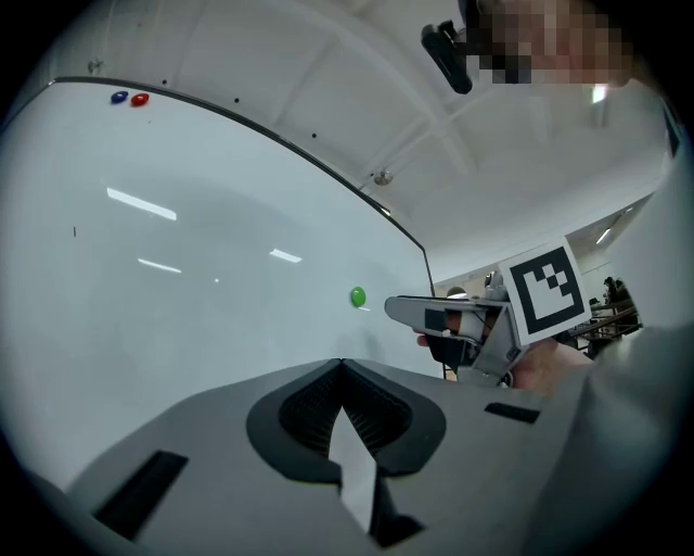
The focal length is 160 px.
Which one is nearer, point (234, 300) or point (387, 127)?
point (234, 300)

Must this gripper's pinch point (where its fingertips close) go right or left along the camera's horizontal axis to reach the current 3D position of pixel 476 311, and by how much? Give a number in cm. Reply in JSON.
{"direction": "right", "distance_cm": 10.4}

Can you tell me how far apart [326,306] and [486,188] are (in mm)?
3096

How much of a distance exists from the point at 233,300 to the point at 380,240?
0.986 feet

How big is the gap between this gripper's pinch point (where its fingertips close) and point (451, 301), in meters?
0.099

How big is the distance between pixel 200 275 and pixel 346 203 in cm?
26.5

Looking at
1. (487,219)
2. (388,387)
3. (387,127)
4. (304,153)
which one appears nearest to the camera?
(388,387)

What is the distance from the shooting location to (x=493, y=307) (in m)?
0.108

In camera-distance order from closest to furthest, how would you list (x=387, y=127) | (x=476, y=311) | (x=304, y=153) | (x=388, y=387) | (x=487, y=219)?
(x=388, y=387) → (x=476, y=311) → (x=304, y=153) → (x=387, y=127) → (x=487, y=219)

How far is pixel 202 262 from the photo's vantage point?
0.384 feet

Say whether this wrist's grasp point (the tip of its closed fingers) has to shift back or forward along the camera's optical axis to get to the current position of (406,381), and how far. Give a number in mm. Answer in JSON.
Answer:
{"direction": "back", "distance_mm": 38}

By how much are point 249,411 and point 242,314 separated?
0.105 meters

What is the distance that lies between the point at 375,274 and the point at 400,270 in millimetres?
115

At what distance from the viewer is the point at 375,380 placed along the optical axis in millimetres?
75

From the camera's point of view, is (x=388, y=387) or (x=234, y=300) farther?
(x=234, y=300)

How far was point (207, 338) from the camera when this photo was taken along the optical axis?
0.106 m

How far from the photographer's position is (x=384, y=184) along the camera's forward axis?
4.787 ft

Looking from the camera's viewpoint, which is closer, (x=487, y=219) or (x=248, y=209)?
(x=248, y=209)

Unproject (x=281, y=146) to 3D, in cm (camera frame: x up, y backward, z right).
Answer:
(21.9, -21.7, -10.7)

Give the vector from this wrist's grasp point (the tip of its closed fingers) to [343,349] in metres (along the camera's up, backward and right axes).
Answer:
(-0.039, -0.092, -0.012)

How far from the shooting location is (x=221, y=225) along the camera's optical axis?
136mm

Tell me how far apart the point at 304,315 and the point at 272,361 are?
5.8 cm

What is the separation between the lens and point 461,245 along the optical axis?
86.04 inches

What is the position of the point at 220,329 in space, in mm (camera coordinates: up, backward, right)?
(-43, -116, -106)

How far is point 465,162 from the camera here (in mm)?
1787

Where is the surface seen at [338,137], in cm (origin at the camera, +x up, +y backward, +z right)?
(173.5, -164.9, -9.1)

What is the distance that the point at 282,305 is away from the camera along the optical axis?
16.3cm
